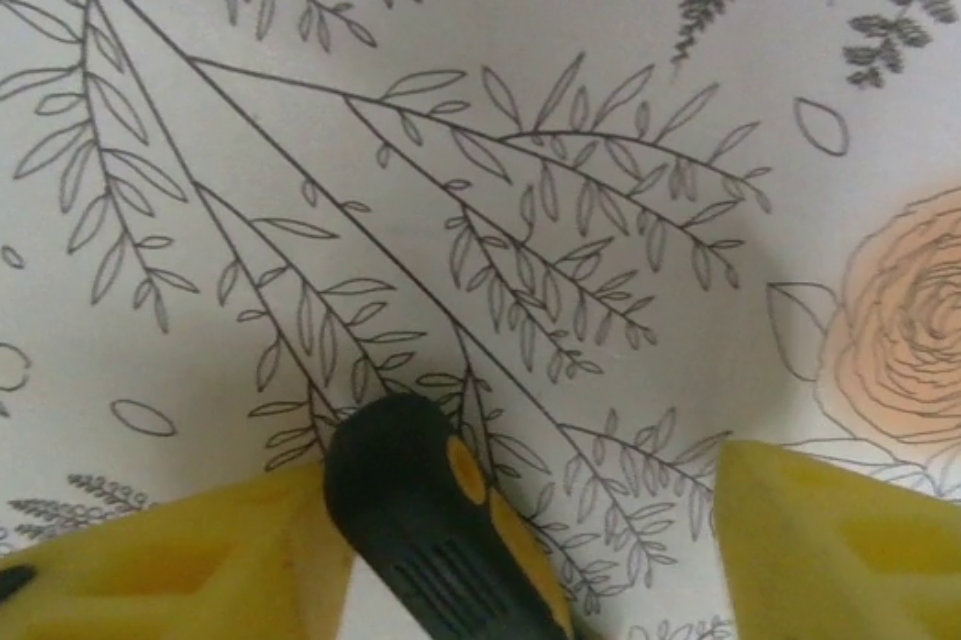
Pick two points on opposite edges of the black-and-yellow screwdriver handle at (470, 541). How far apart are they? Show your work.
True span: about 1.7 cm
Edge pixels: (397, 595), (511, 512)
Span in pixels = sqrt((511 - 397)^2 + (595 - 512)^2) = 141 px
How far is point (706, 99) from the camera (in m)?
0.08
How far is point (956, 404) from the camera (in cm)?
10.0
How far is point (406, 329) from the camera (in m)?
0.09
